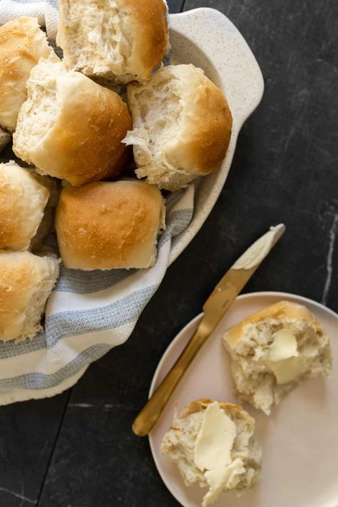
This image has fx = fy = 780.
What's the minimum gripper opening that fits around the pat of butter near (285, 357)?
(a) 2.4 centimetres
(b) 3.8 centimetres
a
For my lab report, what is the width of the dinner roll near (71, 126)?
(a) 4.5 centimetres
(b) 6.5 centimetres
b
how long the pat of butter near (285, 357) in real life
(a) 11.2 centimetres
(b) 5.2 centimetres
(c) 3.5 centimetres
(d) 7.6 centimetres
c
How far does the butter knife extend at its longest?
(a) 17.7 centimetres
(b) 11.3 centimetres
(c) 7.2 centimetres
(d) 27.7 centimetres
a
